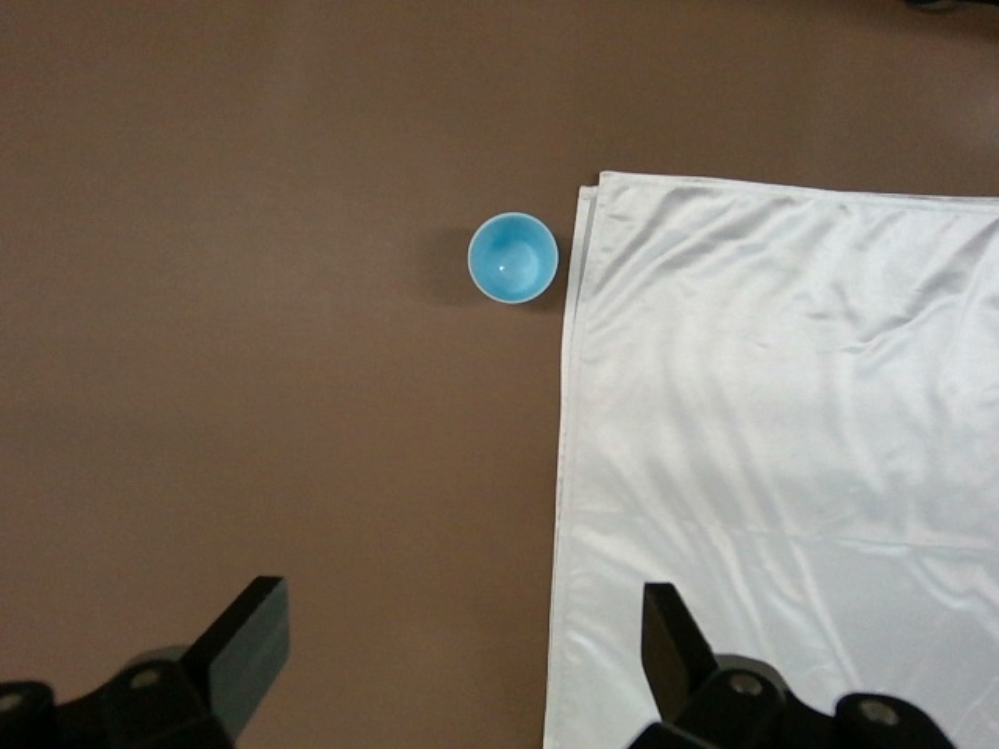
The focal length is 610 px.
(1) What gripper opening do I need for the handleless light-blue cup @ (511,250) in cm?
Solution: 8.3 cm.
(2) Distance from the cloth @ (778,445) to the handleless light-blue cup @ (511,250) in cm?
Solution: 33.2 cm.
